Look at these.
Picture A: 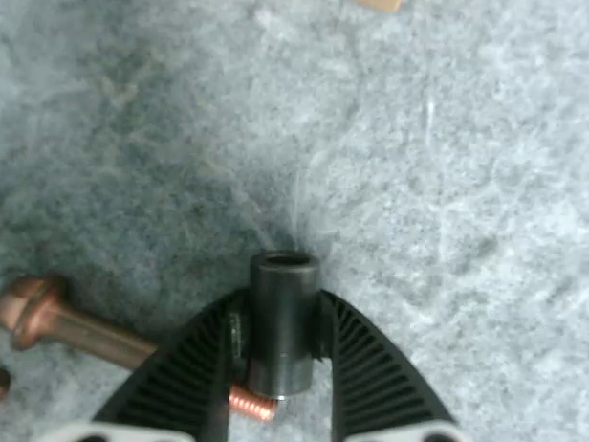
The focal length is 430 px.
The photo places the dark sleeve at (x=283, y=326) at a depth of 10.3 cm.
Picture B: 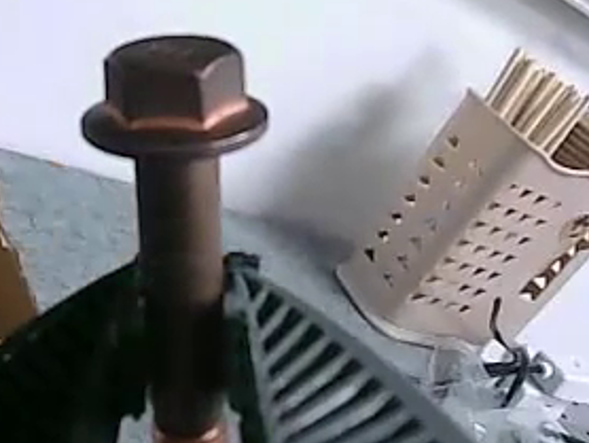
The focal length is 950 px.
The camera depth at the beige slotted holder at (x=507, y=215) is 68.3 cm.
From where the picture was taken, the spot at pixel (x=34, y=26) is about 51.8 cm away.
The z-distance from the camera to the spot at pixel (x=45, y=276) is 49.1 cm.
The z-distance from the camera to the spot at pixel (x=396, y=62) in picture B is 68.1 cm.
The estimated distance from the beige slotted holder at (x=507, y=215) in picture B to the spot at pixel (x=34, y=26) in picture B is 35.0 cm.
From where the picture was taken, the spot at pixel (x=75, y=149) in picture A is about 12.0 cm away.
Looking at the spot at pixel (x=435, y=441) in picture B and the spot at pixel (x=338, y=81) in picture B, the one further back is the spot at pixel (x=338, y=81) in picture B.
